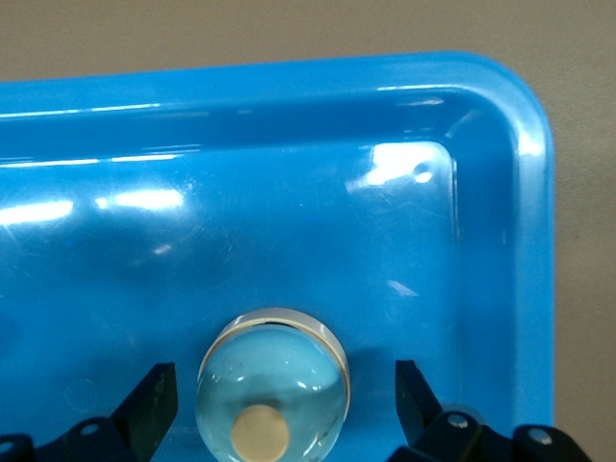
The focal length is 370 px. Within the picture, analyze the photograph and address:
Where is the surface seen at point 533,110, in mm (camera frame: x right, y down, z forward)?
(75, -41, 125)

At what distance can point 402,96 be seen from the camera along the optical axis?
12.8cm

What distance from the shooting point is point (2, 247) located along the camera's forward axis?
0.167m

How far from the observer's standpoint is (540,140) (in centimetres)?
12.5

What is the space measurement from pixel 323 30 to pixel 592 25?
0.110 metres

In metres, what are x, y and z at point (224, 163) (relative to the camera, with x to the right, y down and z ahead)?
(-0.037, -0.030, 0.160)

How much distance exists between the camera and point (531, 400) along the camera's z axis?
0.134 meters

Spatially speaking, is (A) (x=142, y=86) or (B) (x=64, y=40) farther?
(B) (x=64, y=40)

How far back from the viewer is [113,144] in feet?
0.497

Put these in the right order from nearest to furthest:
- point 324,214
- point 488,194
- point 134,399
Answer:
point 134,399
point 488,194
point 324,214

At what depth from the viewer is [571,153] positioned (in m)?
0.156

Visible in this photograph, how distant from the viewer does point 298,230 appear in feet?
0.529

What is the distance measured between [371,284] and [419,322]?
0.089 feet

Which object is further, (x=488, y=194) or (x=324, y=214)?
(x=324, y=214)

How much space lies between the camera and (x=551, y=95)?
0.154 metres

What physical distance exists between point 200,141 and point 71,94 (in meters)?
0.046

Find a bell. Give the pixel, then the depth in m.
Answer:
(272,391), 0.132 m

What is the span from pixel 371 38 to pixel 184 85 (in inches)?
3.18
